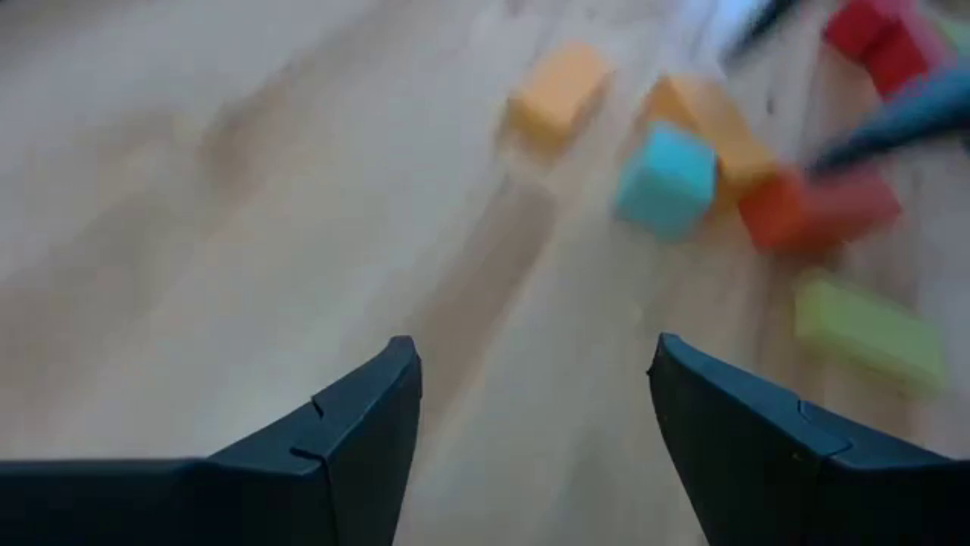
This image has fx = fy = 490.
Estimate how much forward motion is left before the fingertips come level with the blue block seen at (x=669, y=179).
9.7 centimetres
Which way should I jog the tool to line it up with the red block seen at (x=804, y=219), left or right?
Right
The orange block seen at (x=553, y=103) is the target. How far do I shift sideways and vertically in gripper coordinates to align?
1.7 centimetres right; 5.4 centimetres up
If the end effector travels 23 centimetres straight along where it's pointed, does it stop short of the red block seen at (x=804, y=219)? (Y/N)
N
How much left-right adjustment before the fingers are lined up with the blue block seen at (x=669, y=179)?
6.0 centimetres right
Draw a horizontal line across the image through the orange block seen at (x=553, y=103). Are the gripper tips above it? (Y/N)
N
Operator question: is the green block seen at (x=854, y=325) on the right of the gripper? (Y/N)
Y
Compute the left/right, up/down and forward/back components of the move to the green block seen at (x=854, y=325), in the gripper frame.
14.1 centimetres right; 3.2 centimetres down; 8.6 centimetres forward
